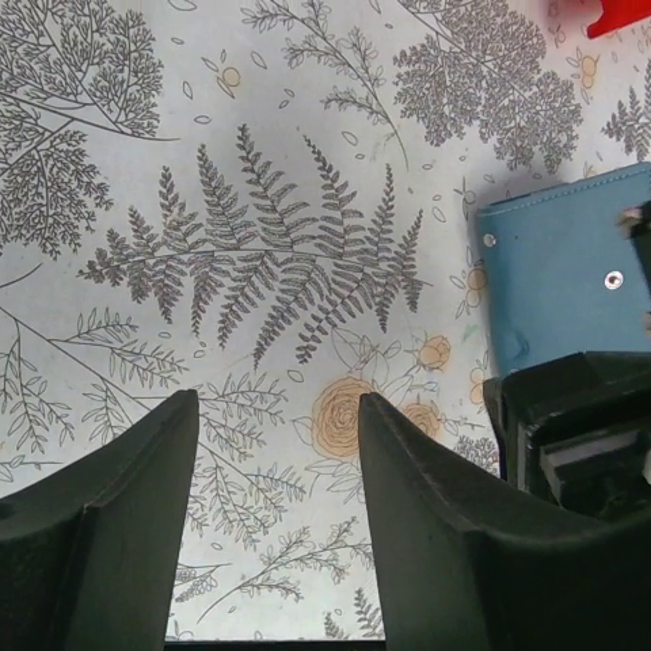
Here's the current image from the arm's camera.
In which lateral direction, left or right, does the card holder at column 556, row 277 sit relative to the gripper?
A. left B. right
B
What's the approach-axis offset to the card holder at column 556, row 277 from the fingertips?
A. 43 centimetres B. 80 centimetres C. 12 centimetres D. 23 centimetres
C
